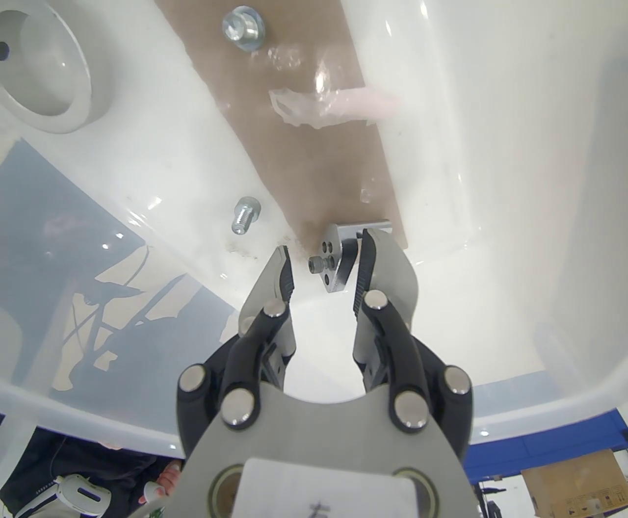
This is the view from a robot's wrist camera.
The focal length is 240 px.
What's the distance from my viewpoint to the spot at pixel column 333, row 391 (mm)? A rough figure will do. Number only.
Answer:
349
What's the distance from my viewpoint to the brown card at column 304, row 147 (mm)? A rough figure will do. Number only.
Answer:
109
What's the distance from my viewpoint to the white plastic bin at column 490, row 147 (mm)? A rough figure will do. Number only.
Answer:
114
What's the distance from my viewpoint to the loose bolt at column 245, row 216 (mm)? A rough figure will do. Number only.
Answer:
119
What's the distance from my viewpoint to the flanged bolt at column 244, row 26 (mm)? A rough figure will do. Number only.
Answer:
74
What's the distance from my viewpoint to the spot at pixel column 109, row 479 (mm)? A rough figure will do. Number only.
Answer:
628
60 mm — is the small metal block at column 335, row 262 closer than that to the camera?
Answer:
No.
